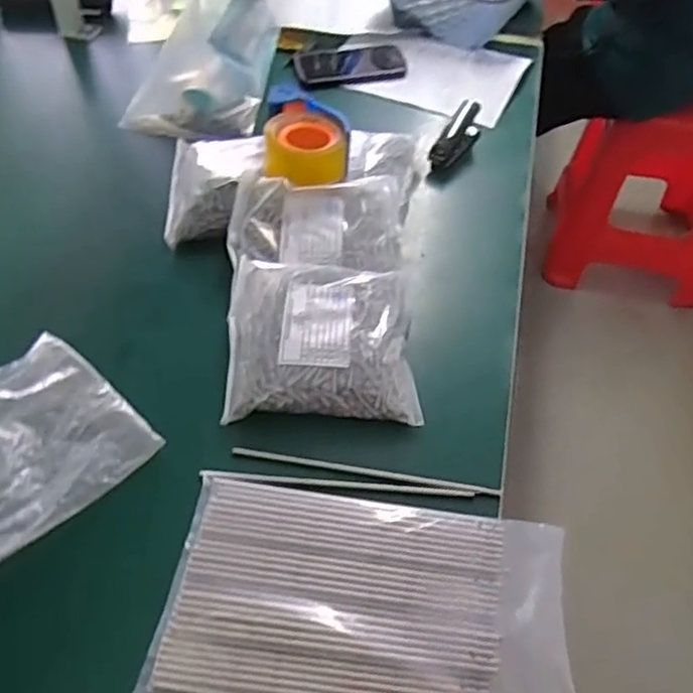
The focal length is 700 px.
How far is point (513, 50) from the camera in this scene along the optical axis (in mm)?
1057

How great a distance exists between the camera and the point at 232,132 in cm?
94.9

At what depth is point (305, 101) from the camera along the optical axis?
0.841m

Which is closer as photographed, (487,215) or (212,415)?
(212,415)

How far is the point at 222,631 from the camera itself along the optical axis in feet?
1.807

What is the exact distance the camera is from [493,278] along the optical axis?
793 millimetres

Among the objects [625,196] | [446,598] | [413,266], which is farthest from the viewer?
[625,196]

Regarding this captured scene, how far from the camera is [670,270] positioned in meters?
1.655

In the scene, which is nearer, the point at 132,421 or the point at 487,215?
the point at 132,421

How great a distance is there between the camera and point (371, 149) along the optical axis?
34.90 inches

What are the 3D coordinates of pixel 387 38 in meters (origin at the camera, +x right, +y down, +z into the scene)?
(0.063, -0.475, 1.073)

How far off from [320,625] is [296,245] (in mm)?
396

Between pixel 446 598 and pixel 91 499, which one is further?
pixel 91 499

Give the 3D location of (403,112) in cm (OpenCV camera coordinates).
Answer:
(8.2, -33.9, 100.5)

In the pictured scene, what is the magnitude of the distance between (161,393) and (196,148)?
0.361 meters

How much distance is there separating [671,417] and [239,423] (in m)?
1.423

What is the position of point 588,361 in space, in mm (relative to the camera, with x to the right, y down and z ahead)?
(622, 37, 1784)

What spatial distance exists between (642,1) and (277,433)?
1.085 meters

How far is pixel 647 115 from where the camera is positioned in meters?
1.417

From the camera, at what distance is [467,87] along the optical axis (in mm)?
1010

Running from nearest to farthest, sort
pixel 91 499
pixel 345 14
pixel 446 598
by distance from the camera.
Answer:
pixel 446 598 → pixel 91 499 → pixel 345 14

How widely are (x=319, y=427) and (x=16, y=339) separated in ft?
1.152

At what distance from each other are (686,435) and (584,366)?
30.0cm
